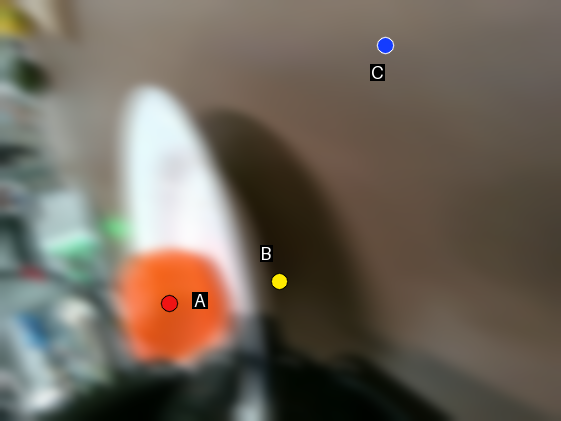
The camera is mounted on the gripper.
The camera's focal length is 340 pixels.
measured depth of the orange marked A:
20.3 centimeters.
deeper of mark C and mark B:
Mark B.
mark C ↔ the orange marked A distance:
17.6 centimeters.
